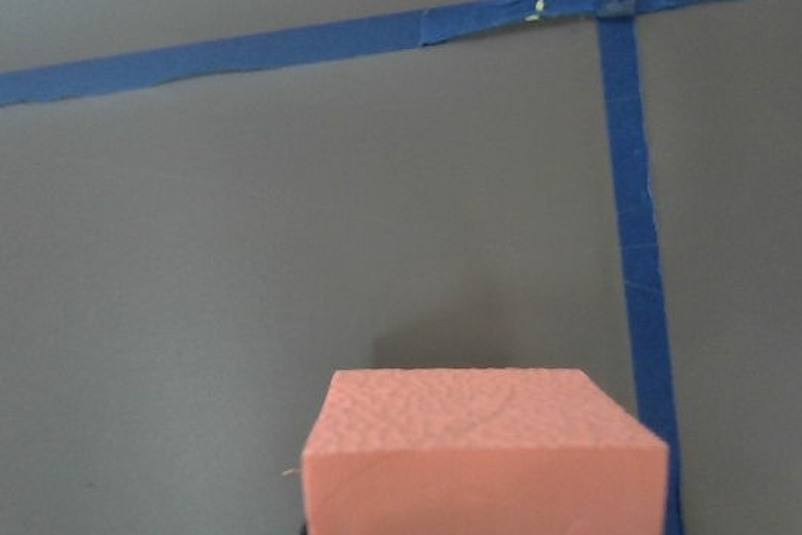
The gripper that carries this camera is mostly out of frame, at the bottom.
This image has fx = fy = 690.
Measured at the fingertips, my distance to the orange block is 5 cm.
